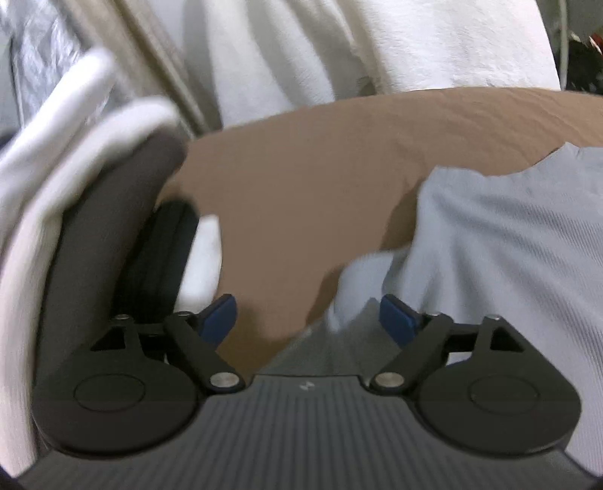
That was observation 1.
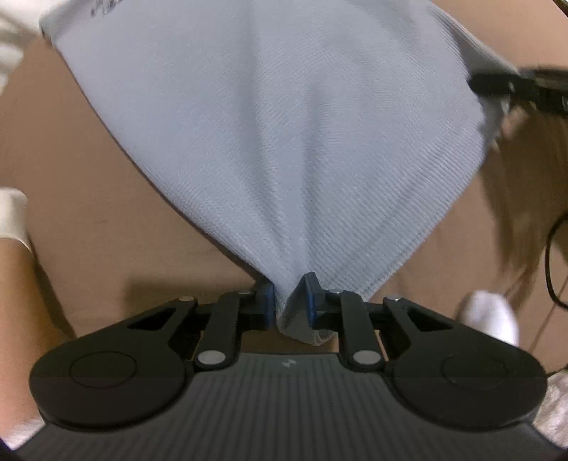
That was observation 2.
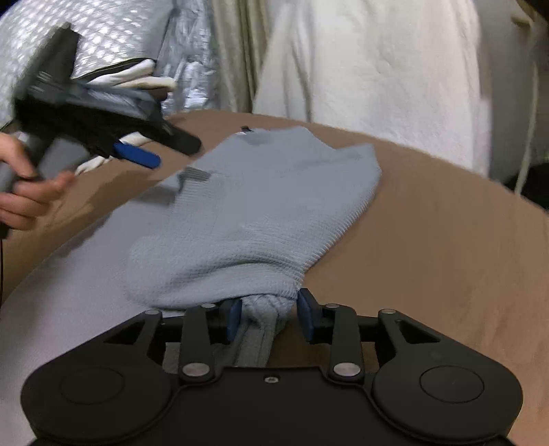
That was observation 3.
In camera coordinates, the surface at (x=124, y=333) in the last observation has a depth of three inches.
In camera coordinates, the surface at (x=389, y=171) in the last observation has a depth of eleven inches.
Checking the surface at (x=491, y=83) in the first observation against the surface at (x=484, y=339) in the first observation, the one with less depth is the surface at (x=484, y=339) in the first observation.
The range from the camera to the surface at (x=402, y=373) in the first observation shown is three inches.
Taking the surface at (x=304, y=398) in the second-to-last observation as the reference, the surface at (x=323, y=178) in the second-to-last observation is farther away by four inches.
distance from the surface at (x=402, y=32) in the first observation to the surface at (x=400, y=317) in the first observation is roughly eighteen inches
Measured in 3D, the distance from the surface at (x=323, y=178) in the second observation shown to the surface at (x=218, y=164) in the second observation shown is two inches.
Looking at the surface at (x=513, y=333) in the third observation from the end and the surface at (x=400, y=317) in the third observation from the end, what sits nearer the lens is the surface at (x=513, y=333) in the third observation from the end.
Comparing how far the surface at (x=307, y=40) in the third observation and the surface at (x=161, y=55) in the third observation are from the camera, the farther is the surface at (x=161, y=55) in the third observation.
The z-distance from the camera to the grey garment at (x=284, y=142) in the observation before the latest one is five inches.
